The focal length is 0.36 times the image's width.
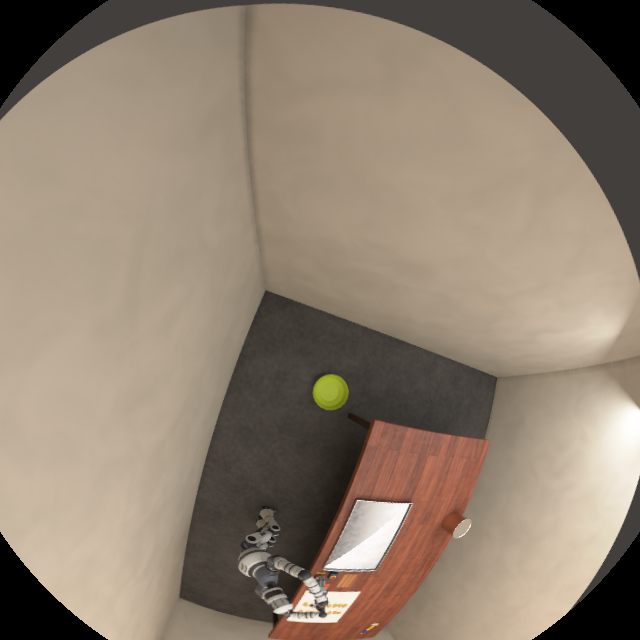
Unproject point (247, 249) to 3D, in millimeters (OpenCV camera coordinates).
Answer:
(-465, -452, 1388)

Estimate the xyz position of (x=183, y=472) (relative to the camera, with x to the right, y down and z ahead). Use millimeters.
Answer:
(-1048, 1171, 1286)

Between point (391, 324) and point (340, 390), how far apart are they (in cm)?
85.3

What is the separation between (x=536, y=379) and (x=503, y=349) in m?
1.08

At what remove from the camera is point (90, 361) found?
378mm

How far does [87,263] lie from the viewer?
0.31m

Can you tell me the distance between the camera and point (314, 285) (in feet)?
6.41

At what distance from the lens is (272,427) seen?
2.13 metres

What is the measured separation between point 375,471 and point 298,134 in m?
2.04

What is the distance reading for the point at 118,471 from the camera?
0.51 m

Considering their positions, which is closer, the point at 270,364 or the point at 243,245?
the point at 243,245

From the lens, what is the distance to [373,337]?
8.305 ft

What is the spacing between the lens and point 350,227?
1.12 m

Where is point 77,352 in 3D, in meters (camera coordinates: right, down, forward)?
(-0.576, 0.077, 0.327)

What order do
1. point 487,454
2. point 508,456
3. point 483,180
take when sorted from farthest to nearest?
1. point 487,454
2. point 508,456
3. point 483,180

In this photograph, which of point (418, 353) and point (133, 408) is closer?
point (133, 408)

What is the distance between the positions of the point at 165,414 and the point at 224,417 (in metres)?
1.31

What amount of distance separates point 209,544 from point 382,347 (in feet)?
10.71

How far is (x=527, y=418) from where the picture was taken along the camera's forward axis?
6.192 feet

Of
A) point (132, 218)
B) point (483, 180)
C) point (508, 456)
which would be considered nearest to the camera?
point (132, 218)

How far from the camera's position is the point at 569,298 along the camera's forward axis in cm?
78.7

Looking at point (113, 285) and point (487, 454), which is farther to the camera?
point (487, 454)

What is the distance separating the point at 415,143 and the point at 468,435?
10.926 feet
